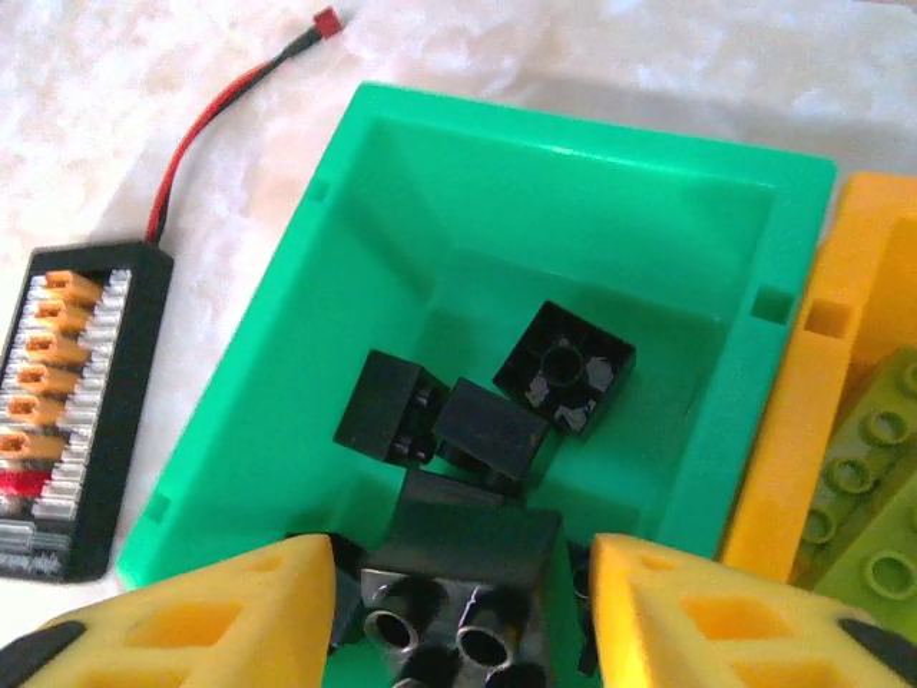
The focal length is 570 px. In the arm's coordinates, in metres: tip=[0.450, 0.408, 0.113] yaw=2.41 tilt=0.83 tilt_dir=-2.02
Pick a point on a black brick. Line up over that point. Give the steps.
Black brick: pixel (466, 581)
Where the gripper would land: (466, 562)
Offset right in the picture ≈ 0.001 m
Offset up in the picture ≈ -0.002 m
Picture right, in the arm's axes = (cos(yaw), sin(yaw)) = (cos(2.41), sin(2.41)) = (-0.744, 0.668)
Picture up, in the arm's axes = (-sin(yaw), cos(yaw)) = (-0.668, -0.744)
Move = offset right * picture right + offset up * picture up = 0.001 * (-0.744, 0.668) + (-0.002) * (-0.668, -0.744) = (0.001, 0.002) m
New position = tip + move = (0.450, 0.408) + (0.001, 0.002) = (0.451, 0.410) m
Length of the move = sqrt(0.001^2 + 0.002^2) = 0.002 m
Lined up already (within 0.02 m)? 0.002 < 0.02, so yes
